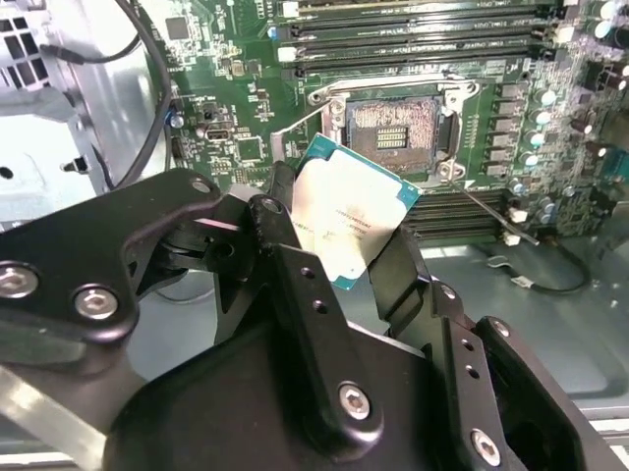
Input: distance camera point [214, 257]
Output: about 10.8 centimetres
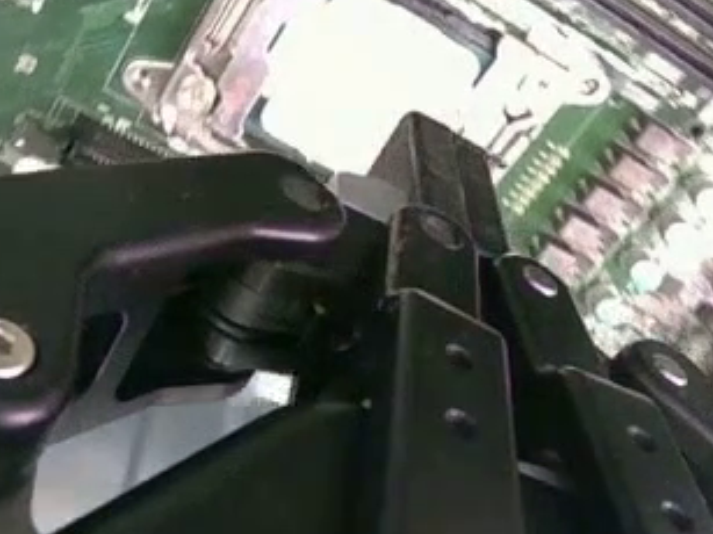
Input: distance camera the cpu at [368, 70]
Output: about 21.7 centimetres
